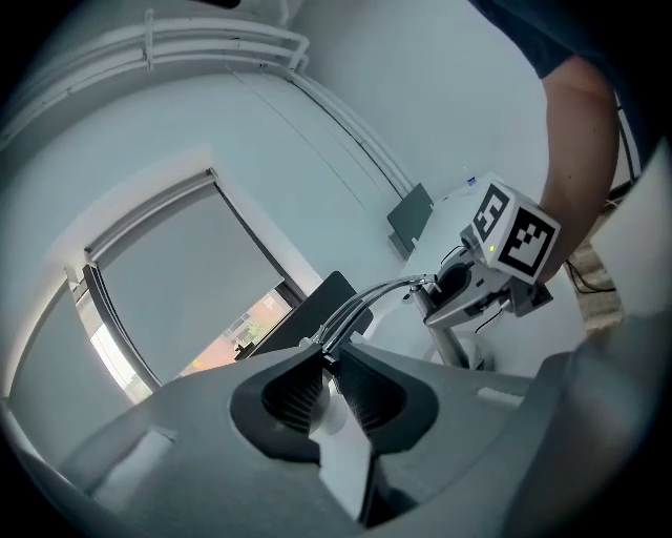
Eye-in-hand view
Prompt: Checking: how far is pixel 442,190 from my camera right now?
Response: About 1.168 meters

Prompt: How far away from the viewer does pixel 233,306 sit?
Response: About 0.583 meters

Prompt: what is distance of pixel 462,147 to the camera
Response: About 0.872 meters

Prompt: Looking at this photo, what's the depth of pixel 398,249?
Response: About 0.962 meters

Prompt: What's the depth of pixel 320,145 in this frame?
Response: About 0.865 meters

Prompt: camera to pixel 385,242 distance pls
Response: About 0.908 meters

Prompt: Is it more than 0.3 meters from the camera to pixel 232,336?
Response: Yes

